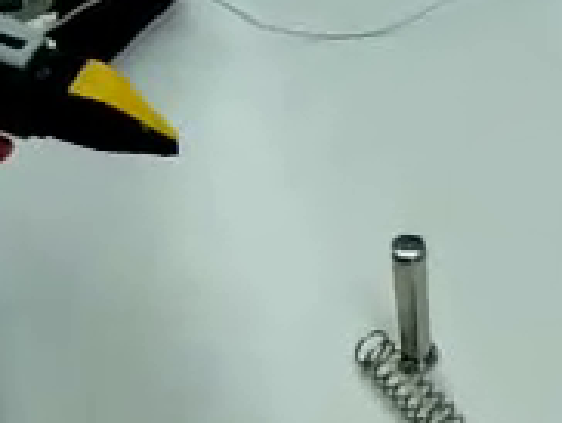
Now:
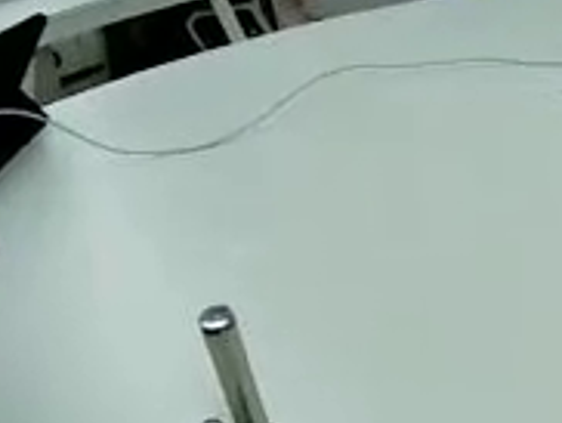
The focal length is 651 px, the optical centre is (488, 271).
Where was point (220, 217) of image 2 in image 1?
[380, 115]
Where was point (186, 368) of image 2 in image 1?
[346, 271]
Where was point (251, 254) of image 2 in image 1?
[412, 160]
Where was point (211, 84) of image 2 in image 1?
out of view
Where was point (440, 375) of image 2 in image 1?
out of view
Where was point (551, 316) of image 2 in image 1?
out of view
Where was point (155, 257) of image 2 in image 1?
[313, 149]
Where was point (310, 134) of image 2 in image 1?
[470, 38]
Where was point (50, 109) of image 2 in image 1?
out of view
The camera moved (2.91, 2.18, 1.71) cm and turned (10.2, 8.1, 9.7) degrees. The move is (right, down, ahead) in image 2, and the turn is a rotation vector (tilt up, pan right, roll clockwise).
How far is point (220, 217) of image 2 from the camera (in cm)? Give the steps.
Same point in image 1: (380, 115)
Lens distortion: too large to triangulate
Estimated depth ≈ 35.6 cm
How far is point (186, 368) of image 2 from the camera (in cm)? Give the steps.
Same point in image 1: (346, 271)
Lens distortion: too large to triangulate
Estimated depth ≈ 24.8 cm
